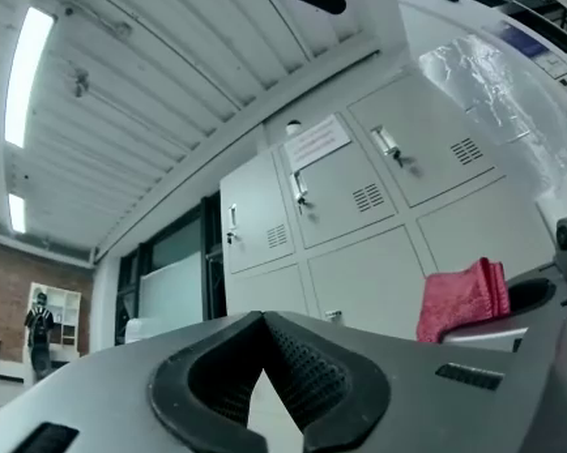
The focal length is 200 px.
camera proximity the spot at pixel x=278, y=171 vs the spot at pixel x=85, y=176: spot at pixel x=278, y=171
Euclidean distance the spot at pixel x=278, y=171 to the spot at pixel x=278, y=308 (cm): 45.6
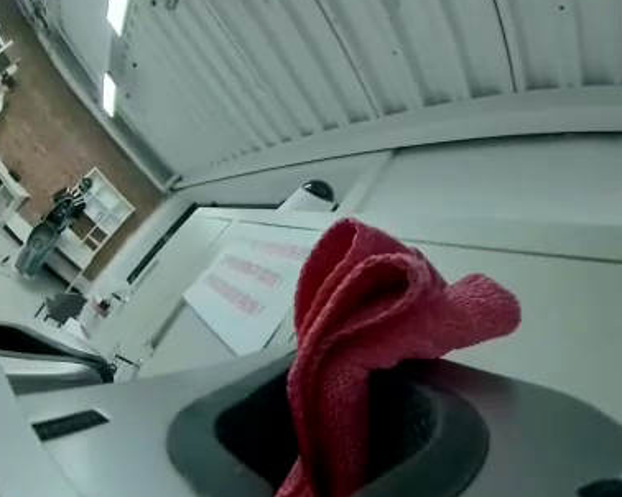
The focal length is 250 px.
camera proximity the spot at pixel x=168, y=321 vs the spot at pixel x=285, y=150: spot at pixel x=168, y=321
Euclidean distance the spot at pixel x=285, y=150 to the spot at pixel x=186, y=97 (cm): 139.6
